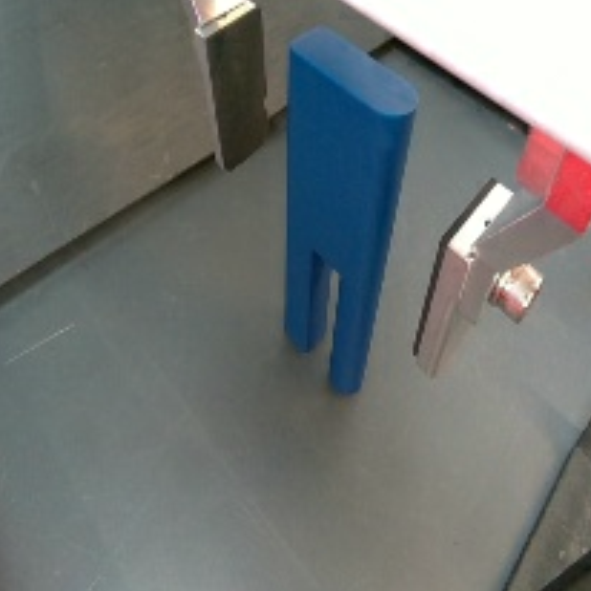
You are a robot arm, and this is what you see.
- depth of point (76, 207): 21.6 cm
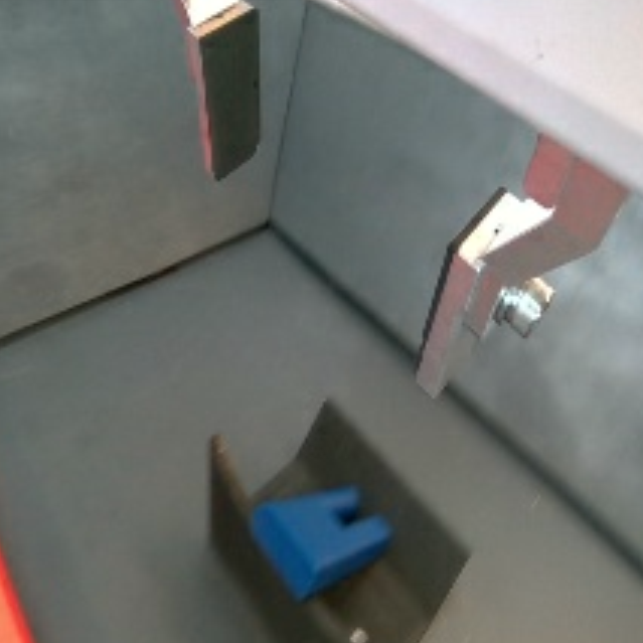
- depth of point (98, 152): 41.7 cm
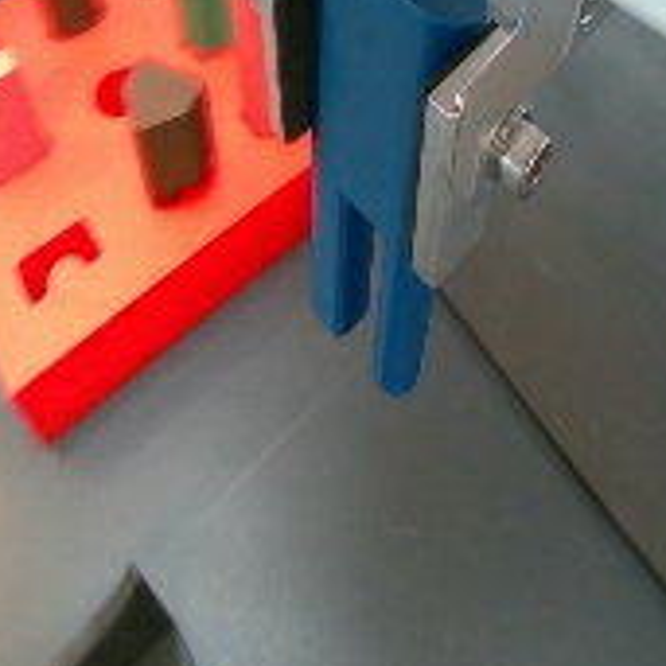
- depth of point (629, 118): 31.1 cm
